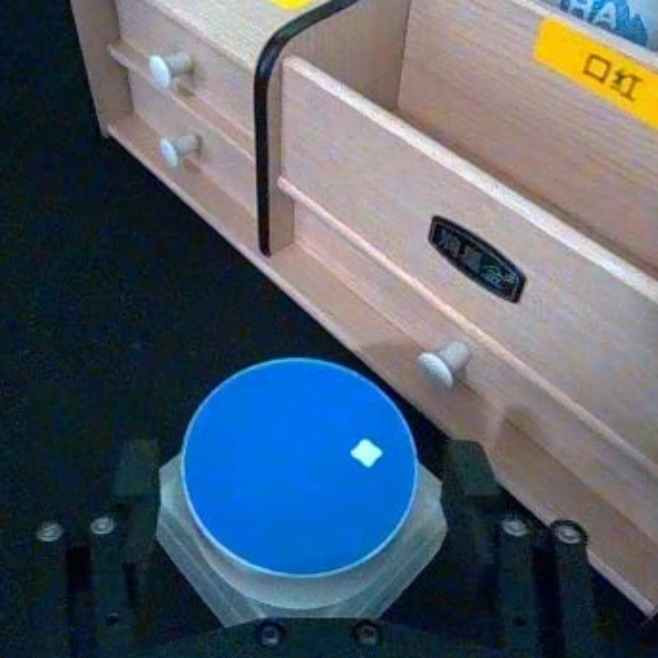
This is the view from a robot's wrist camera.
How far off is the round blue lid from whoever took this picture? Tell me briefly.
172 mm.
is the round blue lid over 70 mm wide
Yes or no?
No
